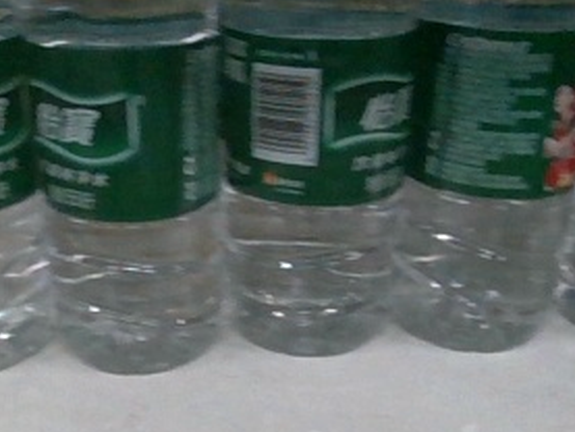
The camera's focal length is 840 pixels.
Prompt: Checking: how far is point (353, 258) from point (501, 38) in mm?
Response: roughly 85 millimetres

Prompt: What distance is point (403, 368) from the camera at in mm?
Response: roughly 303 millimetres

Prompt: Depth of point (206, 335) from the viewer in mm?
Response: roughly 306 millimetres

